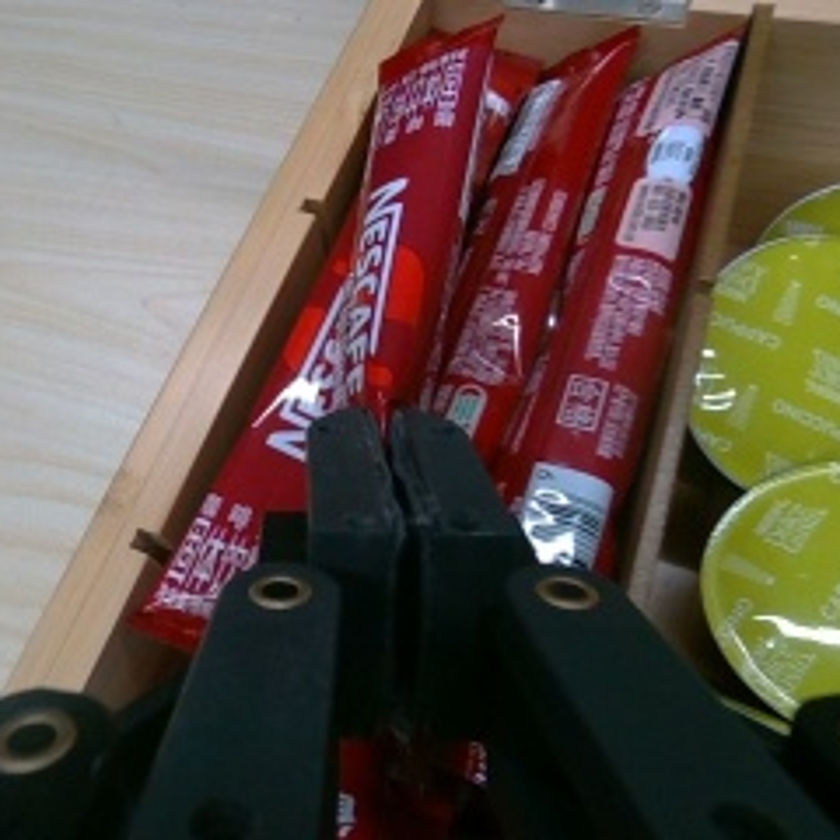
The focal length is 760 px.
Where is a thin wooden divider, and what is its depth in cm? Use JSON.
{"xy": [694, 330], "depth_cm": 12.3}
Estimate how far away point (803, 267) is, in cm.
14.8
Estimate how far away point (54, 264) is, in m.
0.25
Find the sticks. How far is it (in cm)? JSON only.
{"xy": [551, 264], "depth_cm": 14.0}
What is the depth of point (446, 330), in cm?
13.9
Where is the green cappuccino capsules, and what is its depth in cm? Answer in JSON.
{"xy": [820, 358], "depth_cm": 14.7}
